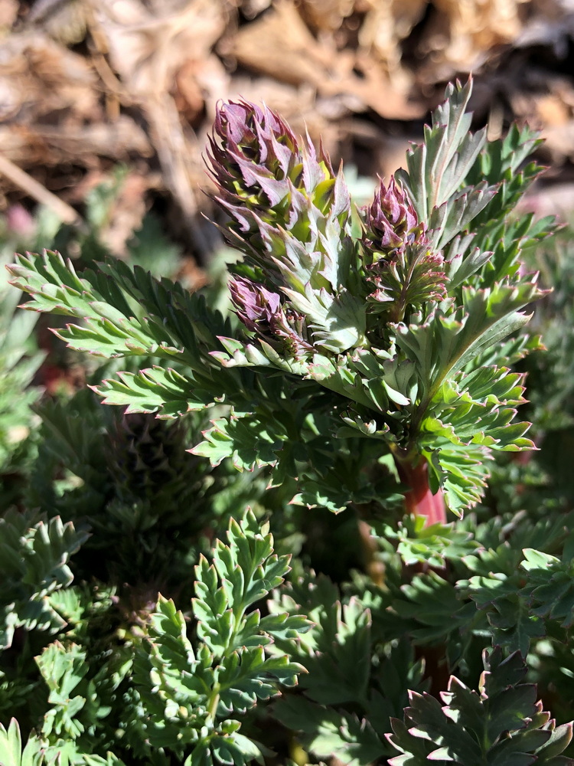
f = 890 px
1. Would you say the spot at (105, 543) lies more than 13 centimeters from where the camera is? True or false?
true
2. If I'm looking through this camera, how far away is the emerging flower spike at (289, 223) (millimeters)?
That's 167 millimeters.
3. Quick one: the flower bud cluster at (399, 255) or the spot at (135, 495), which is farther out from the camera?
The spot at (135, 495), by depth.
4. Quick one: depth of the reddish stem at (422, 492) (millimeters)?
That's 203 millimeters.
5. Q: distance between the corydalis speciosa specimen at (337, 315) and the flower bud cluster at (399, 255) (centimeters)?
The distance is about 1.7 centimeters.
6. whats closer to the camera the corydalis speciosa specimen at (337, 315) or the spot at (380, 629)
Going with the corydalis speciosa specimen at (337, 315).
